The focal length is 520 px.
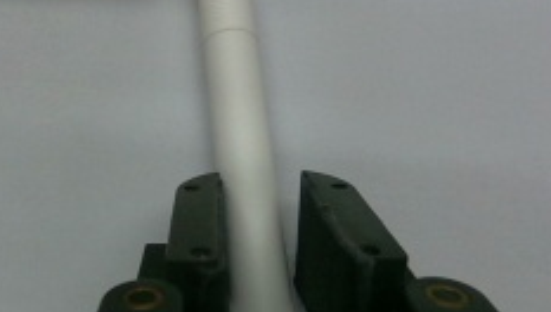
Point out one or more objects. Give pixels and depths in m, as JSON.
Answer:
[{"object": "white pen", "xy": [240, 98], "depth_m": 0.117}]

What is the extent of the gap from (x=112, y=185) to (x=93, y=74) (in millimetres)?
30

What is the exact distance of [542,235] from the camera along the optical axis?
0.391ft

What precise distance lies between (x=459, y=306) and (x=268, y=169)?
0.041m

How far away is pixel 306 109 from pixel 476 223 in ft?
0.151

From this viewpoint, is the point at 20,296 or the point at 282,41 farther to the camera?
the point at 282,41

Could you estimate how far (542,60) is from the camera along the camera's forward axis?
0.440 feet

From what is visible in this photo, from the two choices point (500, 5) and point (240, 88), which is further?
point (500, 5)

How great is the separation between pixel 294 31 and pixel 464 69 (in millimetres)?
42

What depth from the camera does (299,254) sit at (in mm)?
93

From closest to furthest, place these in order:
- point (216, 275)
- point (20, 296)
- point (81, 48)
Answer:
point (216, 275) → point (20, 296) → point (81, 48)

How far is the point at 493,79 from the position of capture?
5.17 inches

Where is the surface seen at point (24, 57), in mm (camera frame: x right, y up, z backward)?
(-63, 25, -125)

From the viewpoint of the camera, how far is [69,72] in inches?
4.90

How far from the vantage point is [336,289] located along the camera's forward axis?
76 millimetres

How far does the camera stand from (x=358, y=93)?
12.8 cm

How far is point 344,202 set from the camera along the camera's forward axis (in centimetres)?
8.6

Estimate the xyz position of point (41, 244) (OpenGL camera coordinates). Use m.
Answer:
(-0.053, -0.020, -0.110)
